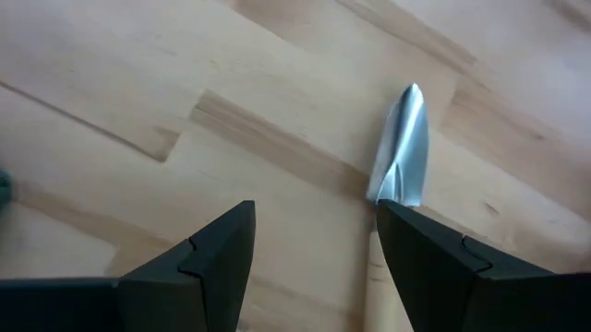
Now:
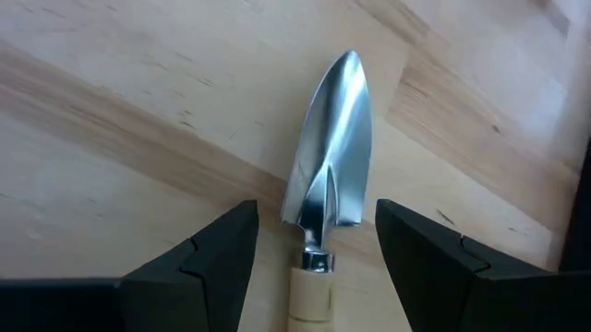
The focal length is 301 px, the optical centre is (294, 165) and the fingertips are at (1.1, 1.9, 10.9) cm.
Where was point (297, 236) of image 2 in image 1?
[374, 213]
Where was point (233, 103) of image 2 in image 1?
[330, 121]
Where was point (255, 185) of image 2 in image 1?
[346, 176]
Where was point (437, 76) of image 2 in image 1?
[483, 96]
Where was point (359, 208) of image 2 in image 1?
[420, 196]
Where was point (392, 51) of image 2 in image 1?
[445, 78]
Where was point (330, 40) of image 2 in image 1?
[395, 73]
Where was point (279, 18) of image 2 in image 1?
[359, 61]
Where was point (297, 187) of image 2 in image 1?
[376, 179]
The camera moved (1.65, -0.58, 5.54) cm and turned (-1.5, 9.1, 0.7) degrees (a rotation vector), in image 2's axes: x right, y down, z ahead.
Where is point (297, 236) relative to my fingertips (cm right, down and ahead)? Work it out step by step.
In image 1: (374, 213)
Lens distortion: small
Without the rotation = (374, 213) rotated by (1.5, -9.1, -0.7) degrees = (325, 203)
Parallax in y = 203 - 236 = -33 px
Pixels from centre = 203 - 165 = 38 px
Depth = (focal length · move down - pixels from centre · move ahead) / parallax = (301 · (-0.58) - 38 · 5.54) / (-33) = (-174.58 - 210.52) / (-33) = -385.1 / (-33) = 11.7 cm
Right of the camera = (x - centre x) · depth / focal length = (297 - 294) · 11.7 / 301 = 0.1 cm
Down from the camera = (y - centre y) · depth / focal length = (236 - 165) · 11.7 / 301 = 2.8 cm
From the fingertips = (right, down, depth) - fingertips = (0.1, 2.8, 11.7) - (1.1, 1.9, 10.9) = (-1.0, 0.9, 0.8) cm
Between the fingers? maybe
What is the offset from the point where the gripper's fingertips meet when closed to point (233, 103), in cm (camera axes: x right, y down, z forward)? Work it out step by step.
In image 1: (330, 121)
Lens distortion: small
Without the rotation = (330, 121) rotated by (1.5, -9.1, -0.7) degrees = (281, 113)
Parallax in x = 281 - 233 = 48 px
Pixels from centre = 281 - 294 = -13 px
Depth = (focal length · move right - pixels from centre · move ahead) / parallax = (301 · 1.65 - (-13) · 5.54) / 48 = (496.65 - (-72.02)) / 48 = 568.67 / 48 = 11.8 cm
Right of the camera = (x - centre x) · depth / focal length = (233 - 294) · 11.8 / 301 = -2.4 cm
Down from the camera = (y - centre y) · depth / focal length = (103 - 165) · 11.8 / 301 = -2.4 cm
From the fingertips = (right, down, depth) - fingertips = (-2.4, -2.4, 11.8) - (1.1, 1.9, 10.9) = (-3.5, -4.3, 0.9) cm
Between the fingers? no
